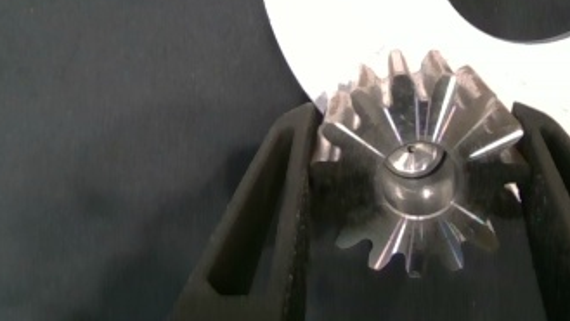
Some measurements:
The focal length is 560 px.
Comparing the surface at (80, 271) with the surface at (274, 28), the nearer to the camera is the surface at (274, 28).
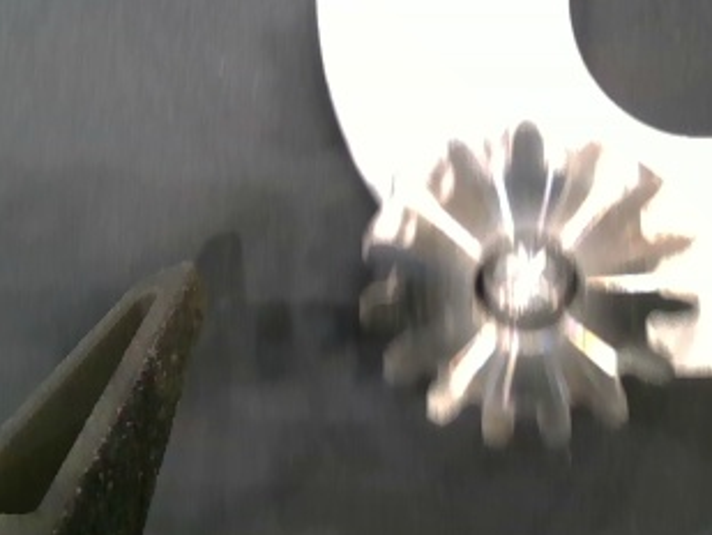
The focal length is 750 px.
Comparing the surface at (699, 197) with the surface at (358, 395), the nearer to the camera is the surface at (699, 197).
